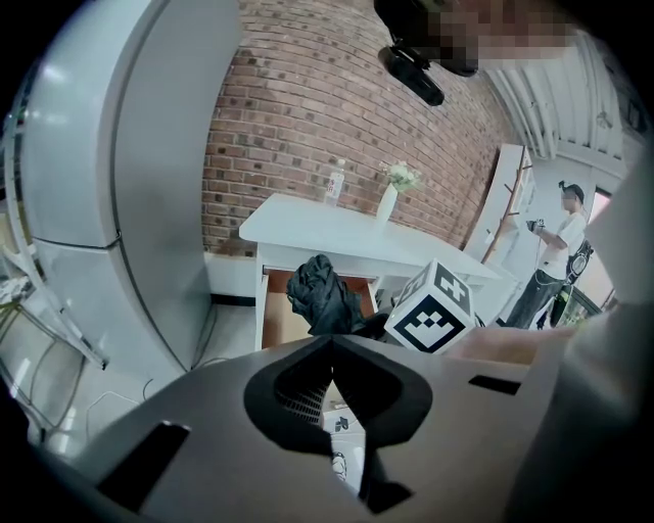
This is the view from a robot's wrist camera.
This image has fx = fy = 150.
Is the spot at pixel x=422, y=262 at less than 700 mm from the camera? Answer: Yep.
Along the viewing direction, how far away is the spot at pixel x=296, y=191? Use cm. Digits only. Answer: 73.1
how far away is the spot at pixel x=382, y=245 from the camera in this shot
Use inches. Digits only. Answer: 15.2
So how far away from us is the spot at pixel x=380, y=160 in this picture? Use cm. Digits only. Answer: 74.4
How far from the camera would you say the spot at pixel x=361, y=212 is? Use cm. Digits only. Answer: 88.0
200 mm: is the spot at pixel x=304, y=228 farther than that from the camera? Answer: Yep.
